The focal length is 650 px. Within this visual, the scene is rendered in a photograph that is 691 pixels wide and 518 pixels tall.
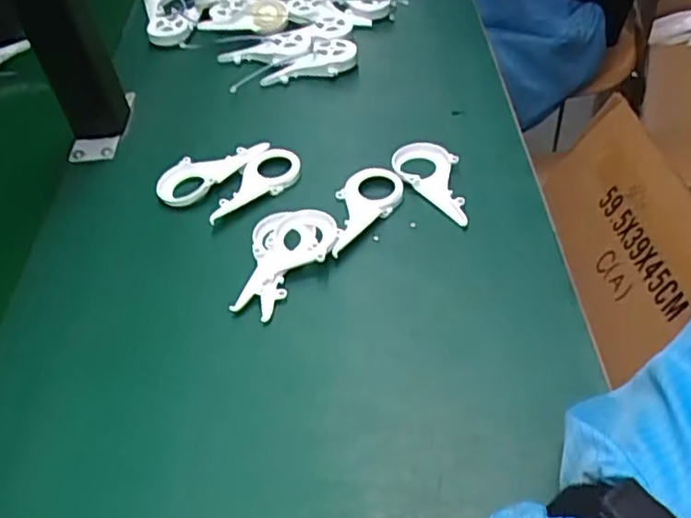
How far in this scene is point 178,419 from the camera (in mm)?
391

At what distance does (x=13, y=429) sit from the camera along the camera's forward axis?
39.4cm

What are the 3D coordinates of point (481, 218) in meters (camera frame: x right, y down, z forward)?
(0.099, -0.029, 0.475)

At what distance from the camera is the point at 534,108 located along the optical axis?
43.95 inches

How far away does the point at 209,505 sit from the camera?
356 millimetres

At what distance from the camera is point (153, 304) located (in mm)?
447

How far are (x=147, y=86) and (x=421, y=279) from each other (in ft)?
1.29

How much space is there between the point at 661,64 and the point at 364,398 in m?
0.92

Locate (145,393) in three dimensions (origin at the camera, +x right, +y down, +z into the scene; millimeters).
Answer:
(-124, 83, 404)

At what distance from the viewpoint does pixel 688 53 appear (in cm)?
103.0

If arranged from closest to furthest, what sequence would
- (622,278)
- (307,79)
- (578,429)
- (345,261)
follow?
1. (578,429)
2. (345,261)
3. (307,79)
4. (622,278)

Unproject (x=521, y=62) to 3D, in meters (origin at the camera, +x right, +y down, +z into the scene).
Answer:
(0.277, -0.309, 1.025)

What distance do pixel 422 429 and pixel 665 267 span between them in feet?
1.37

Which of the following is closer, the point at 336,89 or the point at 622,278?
the point at 336,89

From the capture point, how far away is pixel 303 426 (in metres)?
0.38

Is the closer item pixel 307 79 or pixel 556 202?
pixel 307 79

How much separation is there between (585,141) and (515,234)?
15.21 inches

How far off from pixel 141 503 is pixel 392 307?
0.19m

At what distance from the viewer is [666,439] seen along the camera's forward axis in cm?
28.2

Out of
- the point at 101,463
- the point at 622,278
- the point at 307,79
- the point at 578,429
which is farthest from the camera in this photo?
the point at 622,278

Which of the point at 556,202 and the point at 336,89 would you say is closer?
the point at 336,89

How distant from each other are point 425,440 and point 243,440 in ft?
0.35

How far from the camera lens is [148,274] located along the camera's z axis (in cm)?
46.6
